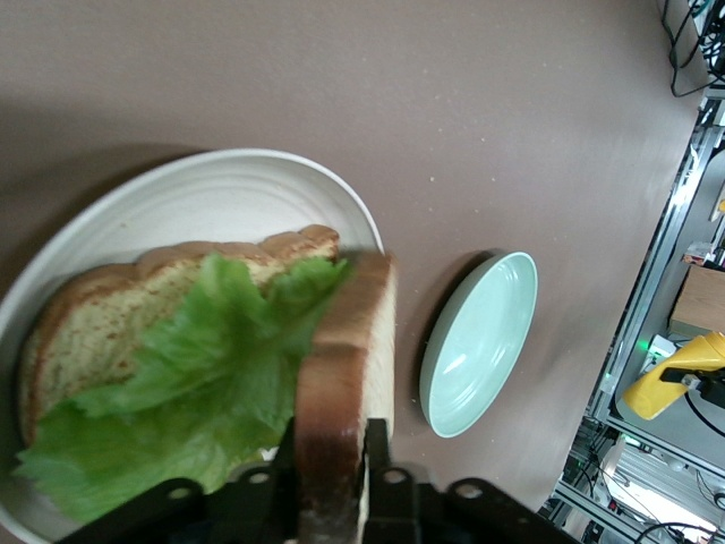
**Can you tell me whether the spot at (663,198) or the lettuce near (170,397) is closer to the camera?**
the lettuce near (170,397)

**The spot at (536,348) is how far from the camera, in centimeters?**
around 70 centimeters

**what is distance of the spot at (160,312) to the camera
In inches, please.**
around 7 inches

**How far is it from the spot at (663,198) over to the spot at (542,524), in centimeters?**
around 135 centimeters

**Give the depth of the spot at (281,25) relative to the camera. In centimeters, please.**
around 20 centimeters

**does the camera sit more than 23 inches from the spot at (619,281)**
yep

